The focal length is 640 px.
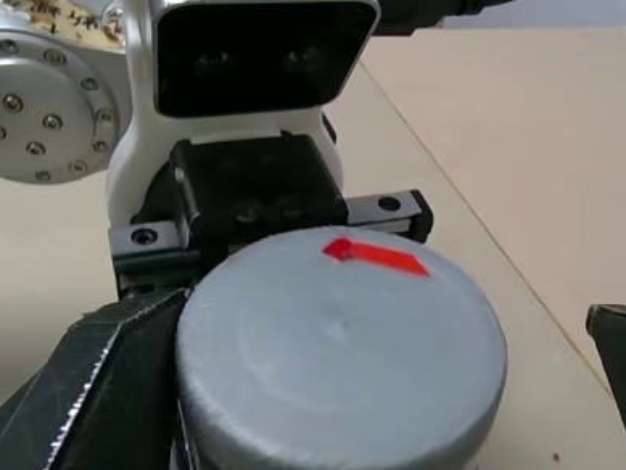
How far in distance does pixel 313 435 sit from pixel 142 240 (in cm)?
8.2

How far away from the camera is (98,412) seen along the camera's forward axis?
0.213 ft

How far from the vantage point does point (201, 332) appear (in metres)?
0.090

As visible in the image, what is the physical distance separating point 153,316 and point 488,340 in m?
0.047

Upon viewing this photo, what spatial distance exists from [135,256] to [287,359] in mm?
64

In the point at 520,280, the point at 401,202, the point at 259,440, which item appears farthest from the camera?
the point at 520,280

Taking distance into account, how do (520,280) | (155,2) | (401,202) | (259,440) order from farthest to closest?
1. (520,280)
2. (401,202)
3. (155,2)
4. (259,440)

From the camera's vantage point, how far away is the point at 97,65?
19.4 cm

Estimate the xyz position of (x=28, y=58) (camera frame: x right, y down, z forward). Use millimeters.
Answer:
(-82, -51, 189)

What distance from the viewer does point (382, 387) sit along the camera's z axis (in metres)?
0.083

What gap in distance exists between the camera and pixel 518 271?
0.381 metres

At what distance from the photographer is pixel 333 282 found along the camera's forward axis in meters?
0.098

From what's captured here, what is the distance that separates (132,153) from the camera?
159mm

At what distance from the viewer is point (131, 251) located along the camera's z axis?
13.9 cm

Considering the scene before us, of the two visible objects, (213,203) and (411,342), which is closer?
(411,342)

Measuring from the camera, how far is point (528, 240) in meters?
0.402

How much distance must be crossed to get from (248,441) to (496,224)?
36.1 cm

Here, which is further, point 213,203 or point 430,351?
point 213,203

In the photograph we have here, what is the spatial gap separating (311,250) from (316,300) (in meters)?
0.012

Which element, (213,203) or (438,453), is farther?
(213,203)

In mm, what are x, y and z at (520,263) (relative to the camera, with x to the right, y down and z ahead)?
(127, 17, 384)

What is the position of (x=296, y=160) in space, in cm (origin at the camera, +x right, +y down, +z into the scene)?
(-0.4, -1.7, 14.9)
